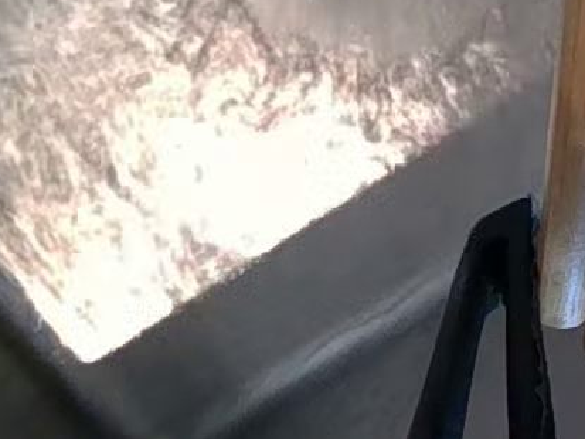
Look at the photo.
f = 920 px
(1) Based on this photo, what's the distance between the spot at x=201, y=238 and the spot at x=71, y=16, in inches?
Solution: 3.6 inches.
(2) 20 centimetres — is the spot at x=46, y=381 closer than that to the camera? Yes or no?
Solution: No.
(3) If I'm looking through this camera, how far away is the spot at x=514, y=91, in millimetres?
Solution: 369 millimetres.
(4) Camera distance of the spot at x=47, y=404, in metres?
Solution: 0.360 metres.
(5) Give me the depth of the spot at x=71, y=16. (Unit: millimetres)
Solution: 353 millimetres.
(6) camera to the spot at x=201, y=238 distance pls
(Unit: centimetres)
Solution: 37.9 centimetres.
